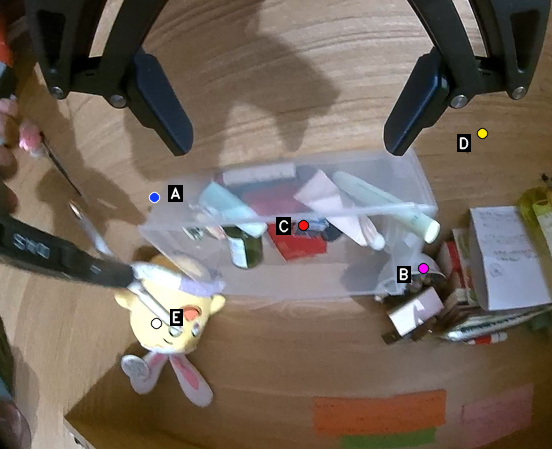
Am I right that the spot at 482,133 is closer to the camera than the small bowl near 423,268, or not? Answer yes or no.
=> Yes
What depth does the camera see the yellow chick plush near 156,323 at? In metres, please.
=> Roughly 0.324 m.
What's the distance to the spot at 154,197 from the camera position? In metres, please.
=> 0.292 m, roughly.
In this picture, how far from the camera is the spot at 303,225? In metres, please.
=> 0.233 m or so.
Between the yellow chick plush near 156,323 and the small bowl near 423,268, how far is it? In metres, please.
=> I get 0.388 m.
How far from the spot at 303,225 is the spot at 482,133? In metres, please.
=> I get 0.200 m.
